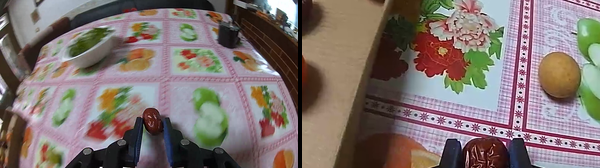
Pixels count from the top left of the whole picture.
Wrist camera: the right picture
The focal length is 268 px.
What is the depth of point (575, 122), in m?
0.153
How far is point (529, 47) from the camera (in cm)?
17.4
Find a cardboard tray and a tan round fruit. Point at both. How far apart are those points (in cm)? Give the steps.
Cardboard tray: at (376, 36), depth: about 11.4 cm
Tan round fruit: at (559, 76), depth: about 14.5 cm
Offset across the image: about 9.2 cm
Depth offset = 14.5 - 11.4 = 3.1 cm
Total distance = sqrt(offset across the image^2 + depth offset^2) = sqrt(9.2^2 + 3.1^2) = 9.7 cm
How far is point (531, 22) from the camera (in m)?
0.185
